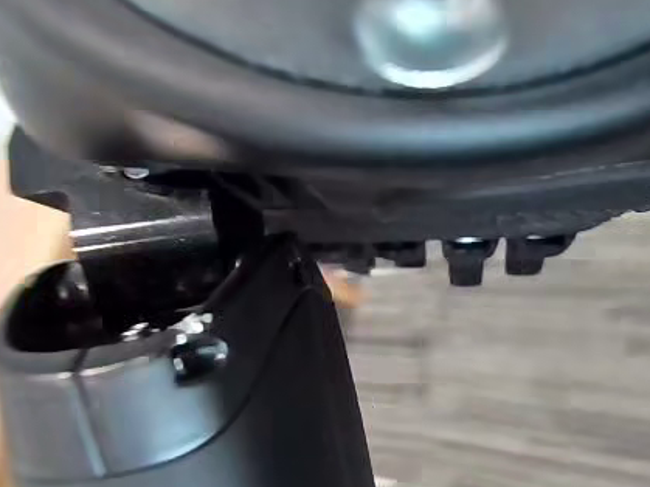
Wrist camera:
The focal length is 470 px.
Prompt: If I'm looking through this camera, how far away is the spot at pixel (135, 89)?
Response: 55 millimetres

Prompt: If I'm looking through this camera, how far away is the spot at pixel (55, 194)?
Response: 68 millimetres

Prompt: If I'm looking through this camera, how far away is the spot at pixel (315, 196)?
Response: 67 millimetres

